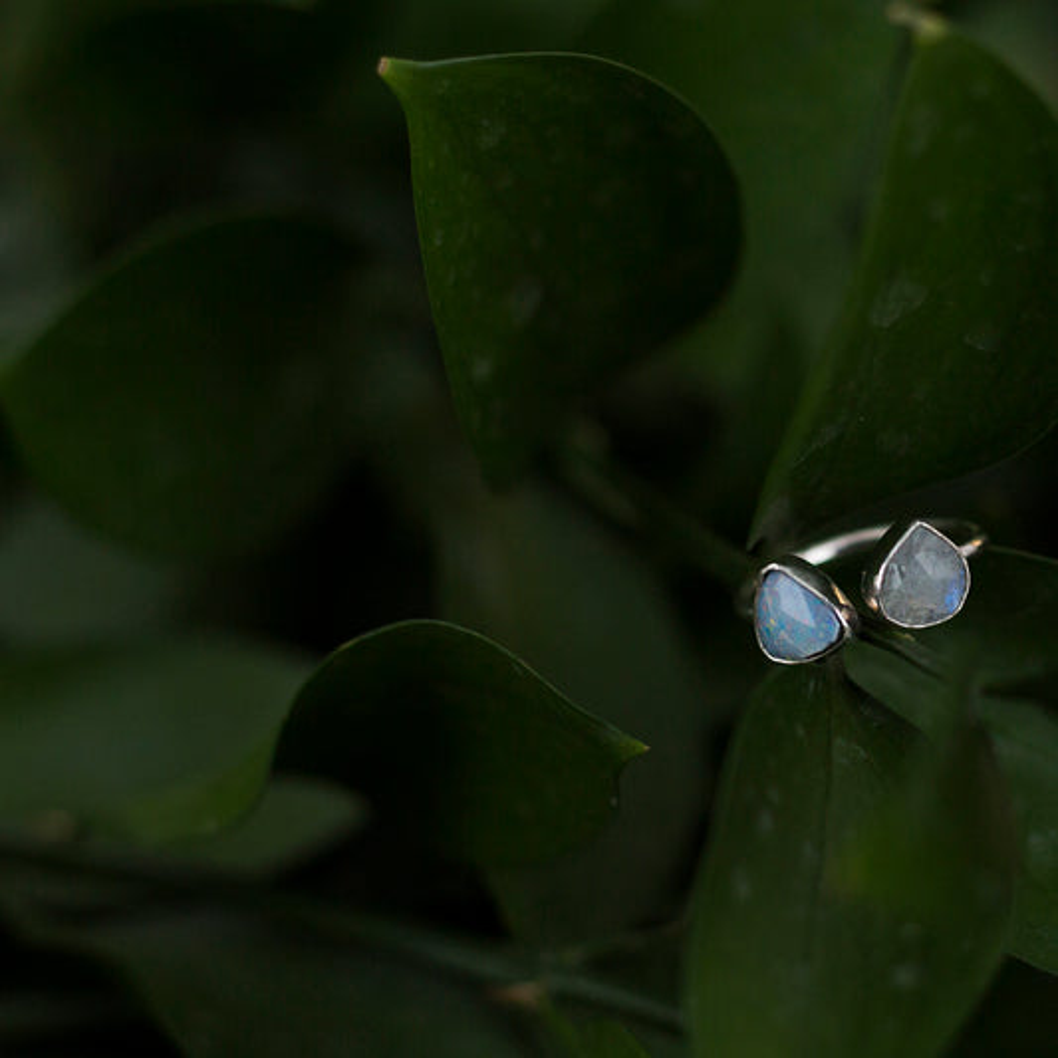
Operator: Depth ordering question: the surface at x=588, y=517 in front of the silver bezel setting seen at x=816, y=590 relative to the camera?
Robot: no
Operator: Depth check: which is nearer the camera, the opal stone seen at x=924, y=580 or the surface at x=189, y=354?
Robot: The opal stone seen at x=924, y=580, I think.
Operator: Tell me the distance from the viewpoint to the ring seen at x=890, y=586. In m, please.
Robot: Approximately 0.182 metres.
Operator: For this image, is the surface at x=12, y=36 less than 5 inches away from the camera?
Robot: no
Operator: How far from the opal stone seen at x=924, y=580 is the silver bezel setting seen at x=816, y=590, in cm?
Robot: About 0.9 centimetres apart.
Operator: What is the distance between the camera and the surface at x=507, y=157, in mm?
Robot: That's 184 millimetres.
